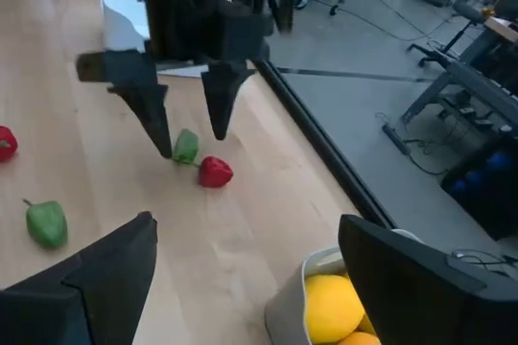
1. I need to know whether the yellow lemon located at (335, 308) is less than 8 cm from the hand's fingertips. Write 1 for yes and 0 for no.
0
2. Would you say the green pepper located at (47, 223) is left or right of the gripper?
left
3. What is the forward (approach-axis) distance from the jaw tips to the green pepper located at (47, 223) in centimeters?
11.1
